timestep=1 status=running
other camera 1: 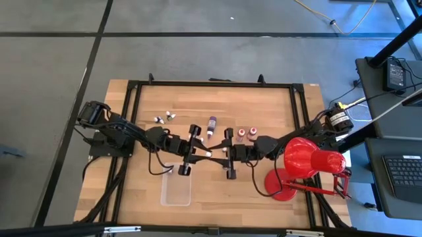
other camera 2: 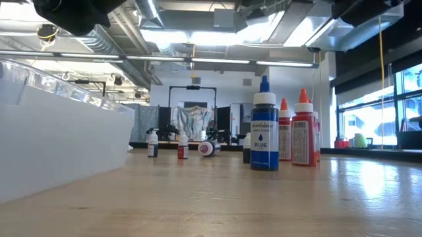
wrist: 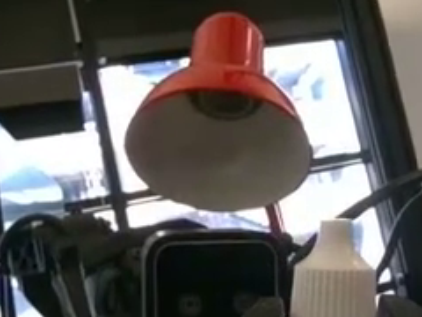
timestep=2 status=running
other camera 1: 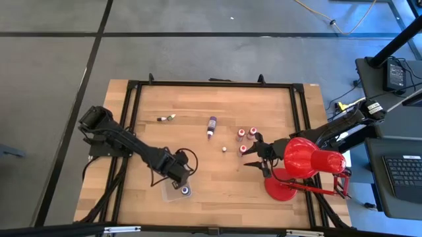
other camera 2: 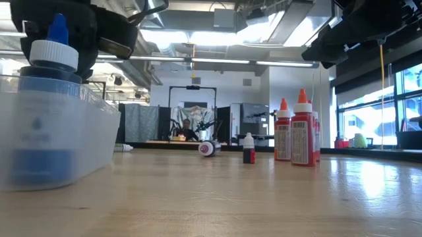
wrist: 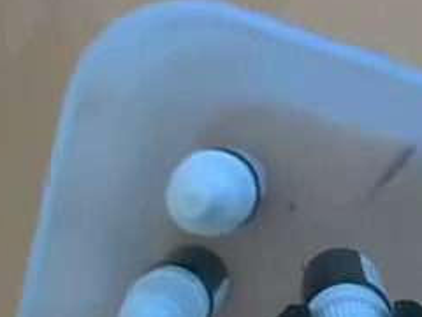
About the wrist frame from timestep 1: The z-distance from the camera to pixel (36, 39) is 3.0 m.
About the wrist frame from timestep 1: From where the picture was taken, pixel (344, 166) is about 3.1 m away.
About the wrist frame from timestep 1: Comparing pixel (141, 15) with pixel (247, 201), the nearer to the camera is pixel (247, 201).
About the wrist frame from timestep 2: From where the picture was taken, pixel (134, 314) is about 0.1 m away.
